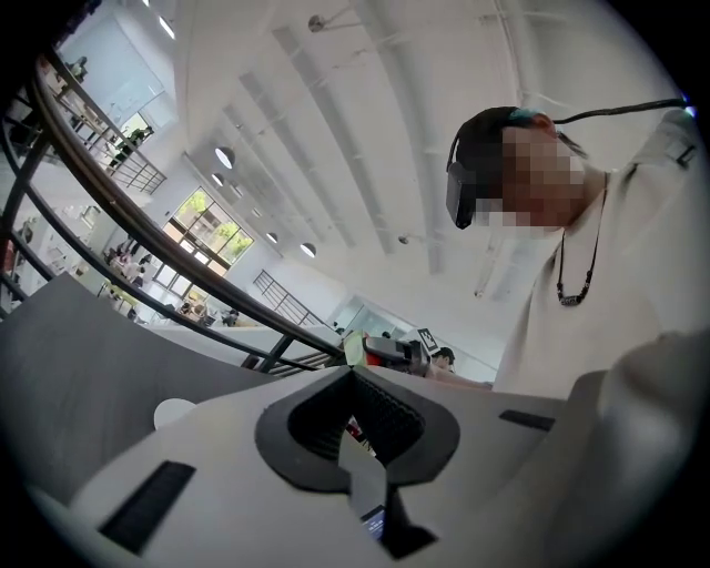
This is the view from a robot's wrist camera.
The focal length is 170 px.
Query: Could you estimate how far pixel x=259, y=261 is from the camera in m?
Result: Approx. 6.23 metres
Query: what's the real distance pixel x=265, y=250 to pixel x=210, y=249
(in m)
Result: Approx. 2.12 metres
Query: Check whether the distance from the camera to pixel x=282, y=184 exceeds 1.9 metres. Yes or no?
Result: Yes
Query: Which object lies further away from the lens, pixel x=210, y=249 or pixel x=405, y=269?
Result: Pixel x=210, y=249
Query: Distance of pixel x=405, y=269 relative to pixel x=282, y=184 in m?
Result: Approx. 3.75 metres
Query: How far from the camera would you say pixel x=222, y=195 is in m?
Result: Approx. 4.17 metres
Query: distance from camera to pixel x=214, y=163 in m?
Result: Approx. 3.48 metres
